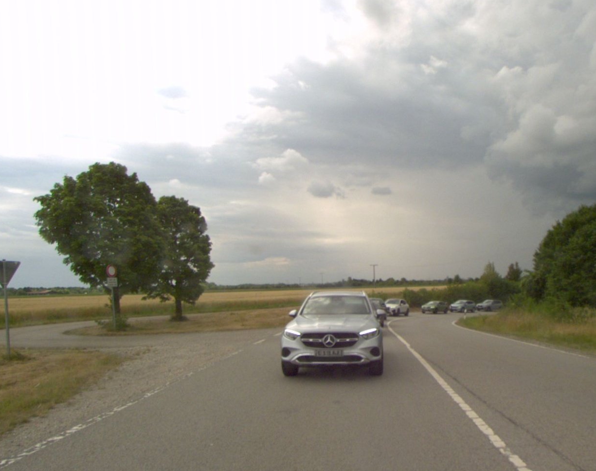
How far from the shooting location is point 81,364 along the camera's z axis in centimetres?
1255

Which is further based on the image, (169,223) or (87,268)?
(169,223)

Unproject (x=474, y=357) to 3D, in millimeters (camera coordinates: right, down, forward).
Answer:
(4646, 3174, 10724)

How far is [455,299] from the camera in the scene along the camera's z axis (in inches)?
2552

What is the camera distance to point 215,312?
132 feet

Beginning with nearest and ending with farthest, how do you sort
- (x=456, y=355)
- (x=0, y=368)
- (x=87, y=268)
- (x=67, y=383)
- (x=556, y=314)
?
(x=67, y=383) → (x=456, y=355) → (x=0, y=368) → (x=556, y=314) → (x=87, y=268)

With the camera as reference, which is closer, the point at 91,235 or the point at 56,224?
the point at 56,224

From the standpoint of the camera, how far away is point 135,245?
23230 millimetres

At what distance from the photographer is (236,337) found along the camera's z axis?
718 inches

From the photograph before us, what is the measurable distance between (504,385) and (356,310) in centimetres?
348

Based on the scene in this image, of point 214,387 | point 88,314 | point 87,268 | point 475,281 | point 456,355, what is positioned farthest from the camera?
point 475,281

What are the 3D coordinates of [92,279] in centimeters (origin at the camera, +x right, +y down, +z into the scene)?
(-992, 238, 2395)

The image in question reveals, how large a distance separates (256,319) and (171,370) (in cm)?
1775

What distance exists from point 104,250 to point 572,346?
20.4 meters

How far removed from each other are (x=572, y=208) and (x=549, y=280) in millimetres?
10757

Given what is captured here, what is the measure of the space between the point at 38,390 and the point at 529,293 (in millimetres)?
31367

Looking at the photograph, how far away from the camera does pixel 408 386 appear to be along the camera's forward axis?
7.40 metres

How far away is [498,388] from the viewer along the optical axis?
6.95 metres

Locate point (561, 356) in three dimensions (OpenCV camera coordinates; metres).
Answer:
(7.25, 3.25, 10.82)

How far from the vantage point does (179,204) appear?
3089cm

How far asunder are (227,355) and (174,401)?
5728 millimetres

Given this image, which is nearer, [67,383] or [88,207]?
[67,383]

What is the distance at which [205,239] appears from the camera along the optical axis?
3177 cm
